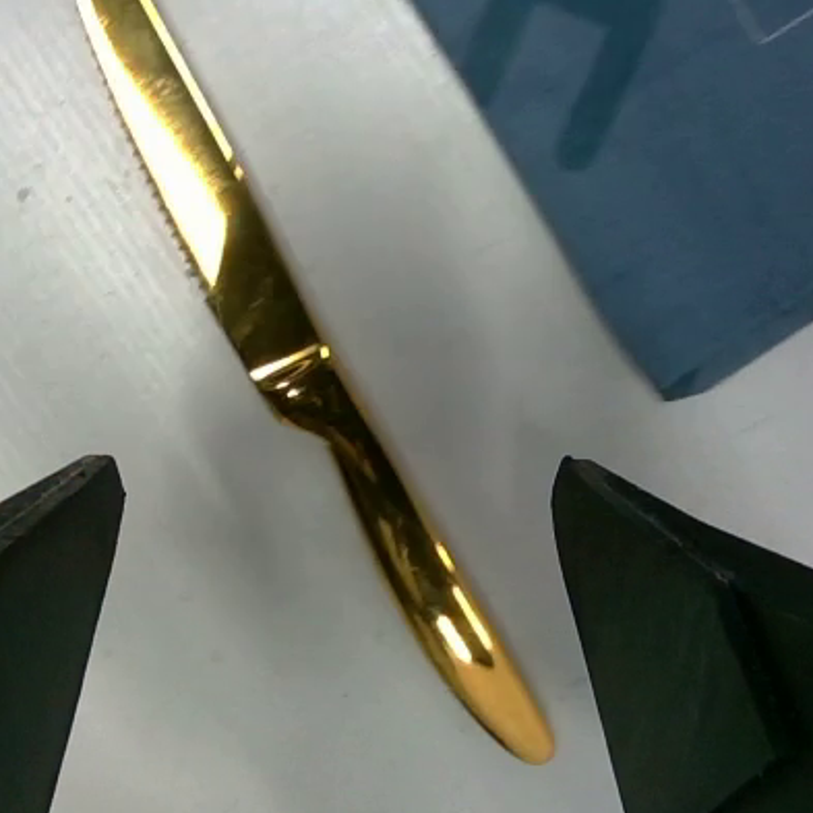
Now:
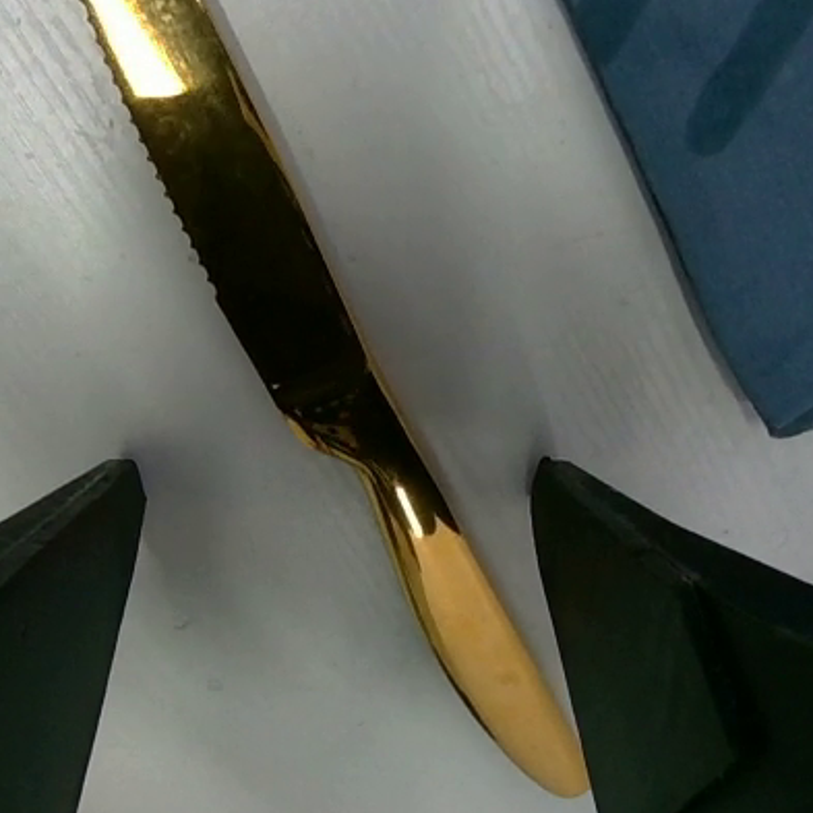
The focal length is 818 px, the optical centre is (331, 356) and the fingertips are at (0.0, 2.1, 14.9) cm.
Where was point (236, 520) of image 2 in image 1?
[230, 496]
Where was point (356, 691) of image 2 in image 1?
[342, 662]
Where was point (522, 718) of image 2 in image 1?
[490, 684]
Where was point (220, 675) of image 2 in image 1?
[220, 648]
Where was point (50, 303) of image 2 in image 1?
[80, 314]
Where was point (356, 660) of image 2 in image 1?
[342, 632]
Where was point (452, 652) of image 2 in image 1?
[419, 615]
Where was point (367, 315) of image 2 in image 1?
[324, 310]
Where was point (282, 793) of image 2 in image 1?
[280, 769]
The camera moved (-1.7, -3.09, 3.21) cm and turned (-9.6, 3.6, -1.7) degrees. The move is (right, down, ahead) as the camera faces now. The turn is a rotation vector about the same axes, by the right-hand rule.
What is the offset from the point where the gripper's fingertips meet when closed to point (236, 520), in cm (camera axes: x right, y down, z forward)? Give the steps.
Same point in image 1: (230, 496)
Lens distortion: small
Corrected for the turn = (230, 496) rotated by (9.6, -3.6, 1.7) degrees = (177, 354)
Parallax in y = 354 - 520 = -166 px
Pixels from centre = 354 - 356 = -2 px
Depth = (focal length * move down - pixels from centre * move ahead) / parallax = (818 * (-3.09) - (-2) * 3.21) / (-166) = (-2527.62 - (-6.42)) / (-166) = -2521.2 / (-166) = 15.2 cm
Right of the camera = (x - centre x) * depth / focal length = (236 - 331) * 15.2 / 818 = -1.8 cm
Down from the camera = (y - centre y) * depth / focal length = (520 - 356) * 15.2 / 818 = 3.0 cm
Offset = (right, down, depth) - fingertips = (-1.8, 3.0, 15.2) - (0.0, 2.1, 14.9) = (-1.8, 0.9, 0.3) cm
Between the fingers? yes
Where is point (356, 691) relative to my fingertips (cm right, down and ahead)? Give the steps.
Same point in image 1: (342, 662)
Lens distortion: small
Corrected for the turn = (342, 662) rotated by (9.6, -3.6, 1.7) degrees = (284, 513)
Parallax in y = 513 - 691 = -178 px
Pixels from centre = 513 - 356 = 157 px
Depth = (focal length * move down - pixels from centre * move ahead) / parallax = (818 * (-3.09) - 157 * 3.21) / (-178) = (-2527.62 - 503.97) / (-178) = -3031.59 / (-178) = 17.0 cm
Right of the camera = (x - centre x) * depth / focal length = (356 - 331) * 17.0 / 818 = 0.5 cm
Down from the camera = (y - centre y) * depth / focal length = (691 - 356) * 17.0 / 818 = 7.0 cm
Offset = (right, down, depth) - fingertips = (0.5, 7.0, 17.0) - (0.0, 2.1, 14.9) = (0.5, 4.9, 2.1) cm
Between the fingers? no
